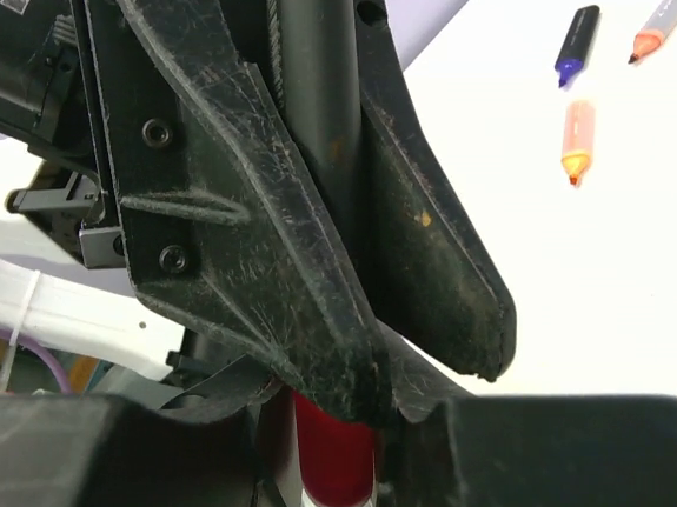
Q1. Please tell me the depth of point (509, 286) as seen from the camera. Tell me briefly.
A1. The depth of point (509, 286) is 39.6 cm.

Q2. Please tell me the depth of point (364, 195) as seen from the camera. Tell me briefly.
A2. The depth of point (364, 195) is 8.1 cm.

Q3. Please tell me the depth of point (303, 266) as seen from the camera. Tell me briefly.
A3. The depth of point (303, 266) is 6.7 cm.

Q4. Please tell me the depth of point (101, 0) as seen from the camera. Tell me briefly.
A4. The depth of point (101, 0) is 9.6 cm.

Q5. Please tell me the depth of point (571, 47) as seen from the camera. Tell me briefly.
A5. The depth of point (571, 47) is 44.8 cm.

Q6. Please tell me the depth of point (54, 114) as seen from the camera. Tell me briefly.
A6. The depth of point (54, 114) is 18.1 cm.

